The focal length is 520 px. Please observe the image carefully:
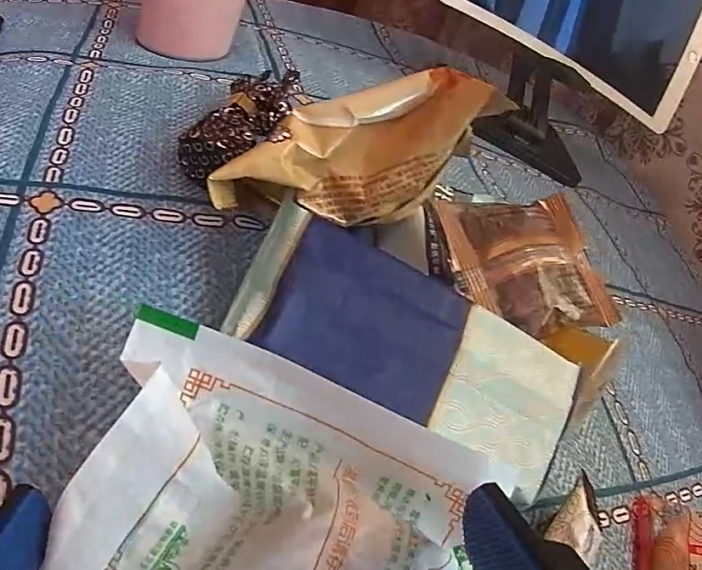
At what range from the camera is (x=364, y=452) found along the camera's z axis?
4.88 inches

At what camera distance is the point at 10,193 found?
0.162m

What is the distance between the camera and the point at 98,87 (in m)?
0.234

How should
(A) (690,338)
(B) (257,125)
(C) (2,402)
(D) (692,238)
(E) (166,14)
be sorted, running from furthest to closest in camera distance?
(D) (692,238), (A) (690,338), (E) (166,14), (B) (257,125), (C) (2,402)

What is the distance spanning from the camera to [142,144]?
21.0 cm

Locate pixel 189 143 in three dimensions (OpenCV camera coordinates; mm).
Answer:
(-60, -56, 191)

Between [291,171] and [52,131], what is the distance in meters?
0.123

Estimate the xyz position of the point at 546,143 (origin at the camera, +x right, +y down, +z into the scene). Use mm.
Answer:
(180, -129, 439)

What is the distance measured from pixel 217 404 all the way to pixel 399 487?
0.050 meters

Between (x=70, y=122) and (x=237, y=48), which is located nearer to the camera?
(x=70, y=122)

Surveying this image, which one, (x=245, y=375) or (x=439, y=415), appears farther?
(x=439, y=415)

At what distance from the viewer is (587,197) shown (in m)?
0.408

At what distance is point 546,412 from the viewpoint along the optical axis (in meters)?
0.160

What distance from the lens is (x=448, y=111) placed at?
155mm

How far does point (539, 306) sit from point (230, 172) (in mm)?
120

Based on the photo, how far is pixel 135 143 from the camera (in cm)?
20.9

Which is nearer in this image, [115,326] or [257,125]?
[115,326]

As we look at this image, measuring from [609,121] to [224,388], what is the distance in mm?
591

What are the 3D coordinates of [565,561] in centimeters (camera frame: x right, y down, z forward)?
(4.1, 4.7, 7.8)

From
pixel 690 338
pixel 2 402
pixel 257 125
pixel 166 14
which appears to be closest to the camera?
pixel 2 402

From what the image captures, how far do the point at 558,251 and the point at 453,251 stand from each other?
0.049 metres

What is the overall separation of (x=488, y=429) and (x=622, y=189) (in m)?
0.426

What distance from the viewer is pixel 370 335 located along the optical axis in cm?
15.2
